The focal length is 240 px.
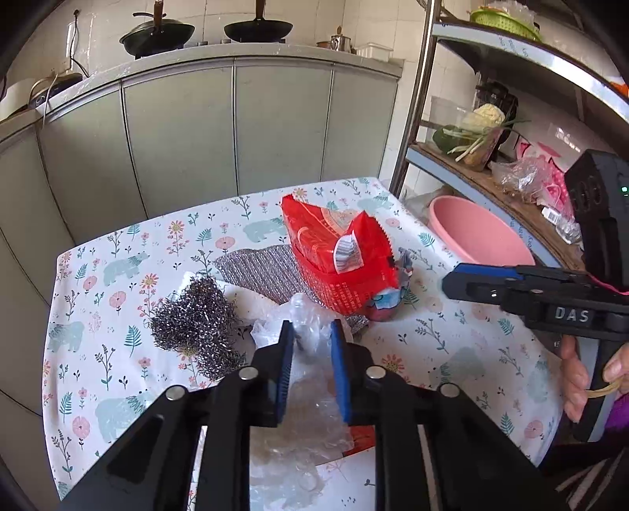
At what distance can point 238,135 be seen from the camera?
77.5 centimetres

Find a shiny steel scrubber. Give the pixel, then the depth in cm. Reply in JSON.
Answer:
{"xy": [196, 318], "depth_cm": 14.5}

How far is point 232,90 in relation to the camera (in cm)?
63.8

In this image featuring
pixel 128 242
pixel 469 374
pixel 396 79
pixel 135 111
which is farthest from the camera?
pixel 396 79

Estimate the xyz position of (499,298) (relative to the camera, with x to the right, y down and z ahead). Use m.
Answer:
(0.113, 0.019, 0.114)

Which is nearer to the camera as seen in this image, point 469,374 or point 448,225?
point 469,374

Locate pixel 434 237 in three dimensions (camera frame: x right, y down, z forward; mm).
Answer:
(162, -40, 293)

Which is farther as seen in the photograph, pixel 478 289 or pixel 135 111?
pixel 135 111

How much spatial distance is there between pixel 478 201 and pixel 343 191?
0.347m

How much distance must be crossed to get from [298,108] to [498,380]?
99.4 centimetres

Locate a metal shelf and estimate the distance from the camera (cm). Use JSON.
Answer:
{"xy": [471, 173], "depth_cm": 46.7}

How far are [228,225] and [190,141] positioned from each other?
0.659m

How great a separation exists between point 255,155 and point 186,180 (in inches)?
11.27

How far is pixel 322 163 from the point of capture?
3.396 ft

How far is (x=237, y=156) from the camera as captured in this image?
32.67 inches

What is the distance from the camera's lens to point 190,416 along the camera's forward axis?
0.060 meters

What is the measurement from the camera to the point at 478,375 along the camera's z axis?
16.5 cm

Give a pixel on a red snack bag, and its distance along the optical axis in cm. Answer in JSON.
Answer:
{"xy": [338, 256], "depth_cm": 15.0}

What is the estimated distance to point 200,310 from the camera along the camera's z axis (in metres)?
0.147

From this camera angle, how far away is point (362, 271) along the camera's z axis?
15.9 centimetres
